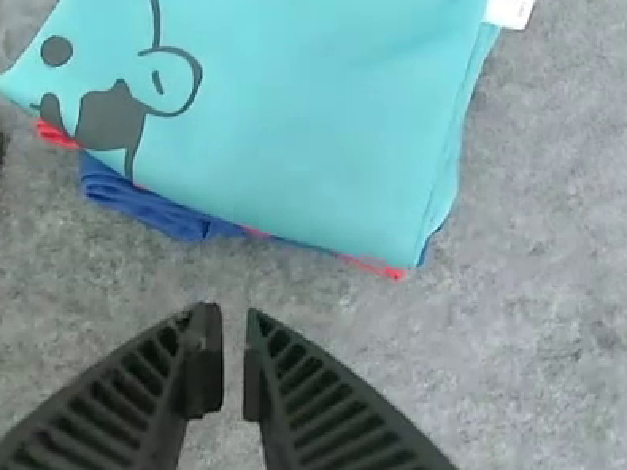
**Tell me how far into the scene the folded teal shirt at (307,37) sits, measured from the camera. Answer in centimetres. No need to be exact.**
about 23 cm

**Tell me how far into the scene point (316,383) sits, measured from the camera. Answer in centimetres. No need to be exact.**
about 11 cm

**Tell me how far into the scene point (221,154) sits, measured from the camera. Answer in centimetres. No need to be exact.**
about 22 cm

**Tell me how far into the scene point (229,107) sits, measured from the camera. Answer in centimetres. No need to be exact.**
about 23 cm

**Tell me how far into the scene point (496,459) sits, measured from the camera. Answer in centimetres. No need to be exact.**
about 32 cm

**Tell me how far into the scene point (429,102) sits, measured from the camera. Answer in centimetres. No need to be exact.**
about 23 cm

**Let me know the depth of point (261,148). Answer in centimetres. No need to be exact.**
about 23 cm

**Depth to point (337,213), please. Answer in centimetres. No need to be exact.**
about 23 cm

